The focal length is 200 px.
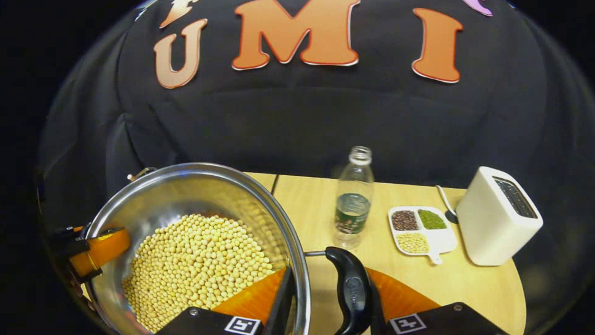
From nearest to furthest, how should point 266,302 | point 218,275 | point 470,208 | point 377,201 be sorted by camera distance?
point 266,302 < point 218,275 < point 470,208 < point 377,201

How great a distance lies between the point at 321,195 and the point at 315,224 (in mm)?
97

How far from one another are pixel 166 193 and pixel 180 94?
0.51 meters

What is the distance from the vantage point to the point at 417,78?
1.193ft

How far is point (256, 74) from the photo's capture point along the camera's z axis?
1.493ft

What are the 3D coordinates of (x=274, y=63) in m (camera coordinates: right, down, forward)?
(-0.064, -0.294, 0.424)

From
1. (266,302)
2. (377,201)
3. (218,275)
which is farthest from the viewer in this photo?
(377,201)

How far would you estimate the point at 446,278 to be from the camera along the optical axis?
7.65 inches

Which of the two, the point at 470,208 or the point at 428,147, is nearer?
the point at 470,208

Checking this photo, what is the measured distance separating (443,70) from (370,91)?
0.21 meters

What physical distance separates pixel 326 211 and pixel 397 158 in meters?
0.27

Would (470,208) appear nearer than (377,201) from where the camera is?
Yes

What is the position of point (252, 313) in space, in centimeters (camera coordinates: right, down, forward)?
(-2.6, 7.9, 6.9)

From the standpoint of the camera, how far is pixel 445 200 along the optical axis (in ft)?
1.16

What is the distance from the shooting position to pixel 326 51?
38.0 cm

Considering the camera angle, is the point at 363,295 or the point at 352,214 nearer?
the point at 363,295

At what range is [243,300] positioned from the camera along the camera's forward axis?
81 millimetres

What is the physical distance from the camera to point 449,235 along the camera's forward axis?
261mm

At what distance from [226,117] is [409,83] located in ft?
1.68

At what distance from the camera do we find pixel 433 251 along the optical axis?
0.790 feet

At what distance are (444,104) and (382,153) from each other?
0.768ft

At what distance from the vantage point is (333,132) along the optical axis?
50.3 cm

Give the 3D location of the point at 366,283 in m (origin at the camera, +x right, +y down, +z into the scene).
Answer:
(0.041, 0.080, 0.095)
